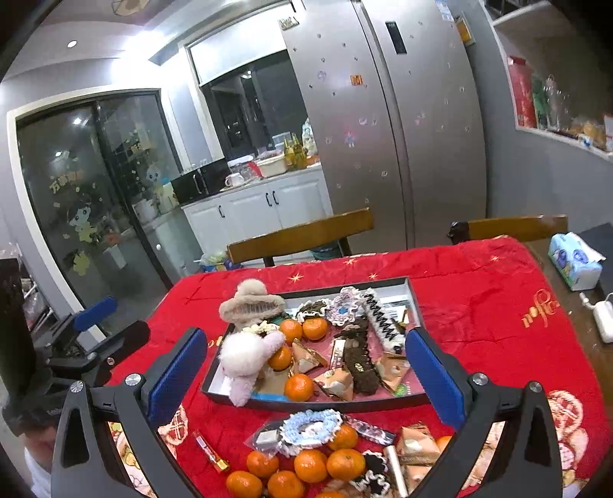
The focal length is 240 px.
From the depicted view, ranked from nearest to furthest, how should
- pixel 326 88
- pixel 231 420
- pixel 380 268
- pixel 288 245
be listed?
pixel 231 420
pixel 380 268
pixel 288 245
pixel 326 88

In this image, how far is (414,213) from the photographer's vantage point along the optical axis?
3.732 ft

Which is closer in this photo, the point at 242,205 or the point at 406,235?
the point at 406,235

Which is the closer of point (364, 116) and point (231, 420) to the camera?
point (231, 420)

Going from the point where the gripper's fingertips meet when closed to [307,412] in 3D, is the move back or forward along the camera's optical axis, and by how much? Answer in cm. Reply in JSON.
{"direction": "forward", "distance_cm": 10.4}

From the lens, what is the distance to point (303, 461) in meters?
0.176

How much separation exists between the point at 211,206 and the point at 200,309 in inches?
59.68

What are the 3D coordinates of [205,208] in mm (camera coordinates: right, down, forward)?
(-839, -437, 1827)

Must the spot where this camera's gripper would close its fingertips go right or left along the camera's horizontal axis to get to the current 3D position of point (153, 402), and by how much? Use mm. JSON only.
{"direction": "left", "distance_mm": 52}

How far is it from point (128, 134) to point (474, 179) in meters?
2.483

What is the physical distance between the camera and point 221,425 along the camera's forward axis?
0.847 ft

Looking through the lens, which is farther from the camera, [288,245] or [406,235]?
[406,235]

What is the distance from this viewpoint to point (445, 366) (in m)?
0.071

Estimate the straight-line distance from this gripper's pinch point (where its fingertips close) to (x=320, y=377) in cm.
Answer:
16.7

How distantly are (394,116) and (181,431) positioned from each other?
1282 millimetres

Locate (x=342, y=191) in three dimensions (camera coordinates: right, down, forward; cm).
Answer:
(18.8, -35.2, 117.1)

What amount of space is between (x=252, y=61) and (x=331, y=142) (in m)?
1.303

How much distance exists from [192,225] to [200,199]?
11.08 inches

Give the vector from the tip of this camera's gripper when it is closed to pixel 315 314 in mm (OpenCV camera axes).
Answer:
(13, 44, 217)

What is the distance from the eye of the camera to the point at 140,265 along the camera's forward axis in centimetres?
155.2

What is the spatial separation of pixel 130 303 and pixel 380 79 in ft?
6.993

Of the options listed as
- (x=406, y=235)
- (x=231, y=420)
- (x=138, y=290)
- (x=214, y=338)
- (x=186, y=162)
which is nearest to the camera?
(x=231, y=420)

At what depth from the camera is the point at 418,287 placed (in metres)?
0.388

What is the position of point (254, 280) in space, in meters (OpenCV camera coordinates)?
(-0.091, 0.036, 0.411)

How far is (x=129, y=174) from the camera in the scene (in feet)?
4.607

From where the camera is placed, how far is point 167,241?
6.156ft

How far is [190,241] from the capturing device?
213.8 centimetres
